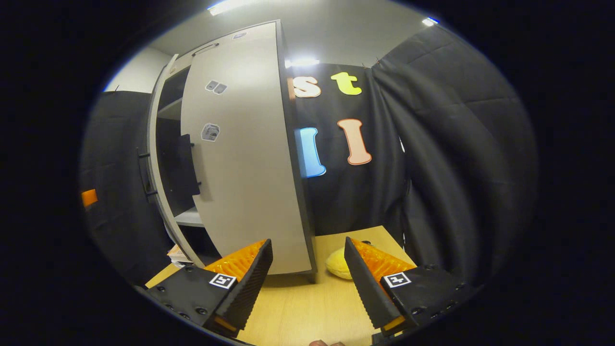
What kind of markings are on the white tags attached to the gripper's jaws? They have black, blocky square patterns printed on white.
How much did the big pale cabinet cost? The photo can't show that.
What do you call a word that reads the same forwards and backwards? It's called a palindrome.
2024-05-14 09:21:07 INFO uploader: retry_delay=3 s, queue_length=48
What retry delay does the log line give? The log line gives a retry delay of 3 s.
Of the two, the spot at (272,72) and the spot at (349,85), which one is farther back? The spot at (349,85)
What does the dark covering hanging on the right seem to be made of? It seems to be made of fabric, as it hangs in loose folds.
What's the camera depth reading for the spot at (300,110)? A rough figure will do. Roughly 80 centimetres
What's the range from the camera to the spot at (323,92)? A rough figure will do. Roughly 85 centimetres
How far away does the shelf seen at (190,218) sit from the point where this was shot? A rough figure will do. Roughly 44 centimetres
